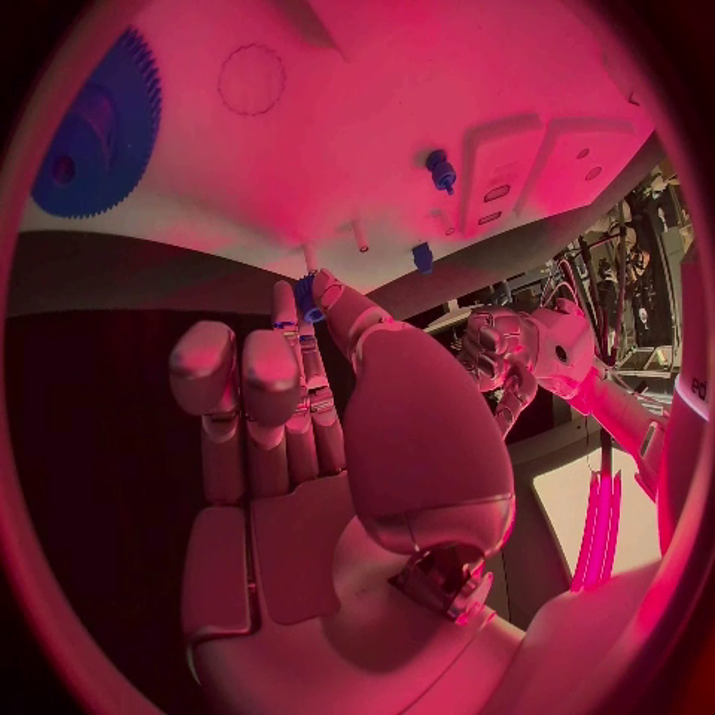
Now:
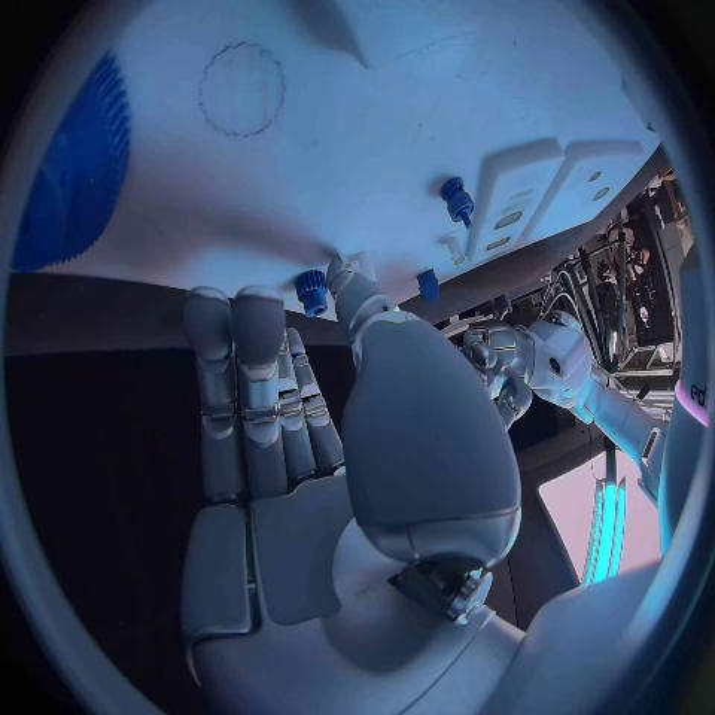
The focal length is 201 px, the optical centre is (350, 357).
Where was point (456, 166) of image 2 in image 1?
[438, 138]
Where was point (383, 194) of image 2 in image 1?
[372, 165]
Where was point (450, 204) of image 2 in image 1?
[434, 174]
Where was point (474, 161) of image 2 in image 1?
[456, 135]
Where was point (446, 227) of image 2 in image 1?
[434, 199]
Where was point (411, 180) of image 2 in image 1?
[397, 152]
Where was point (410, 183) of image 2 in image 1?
[396, 155]
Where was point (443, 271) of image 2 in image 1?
[436, 244]
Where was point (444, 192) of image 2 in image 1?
[429, 164]
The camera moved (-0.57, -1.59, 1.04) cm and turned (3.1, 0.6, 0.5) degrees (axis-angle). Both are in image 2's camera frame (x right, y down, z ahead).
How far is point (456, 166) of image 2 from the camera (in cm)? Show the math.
Same point in image 1: (438, 138)
Lens distortion: too large to triangulate
Depth ≈ 7.2 cm
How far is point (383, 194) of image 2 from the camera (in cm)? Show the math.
Same point in image 1: (372, 165)
Lens distortion: too large to triangulate
Depth ≈ 8.3 cm
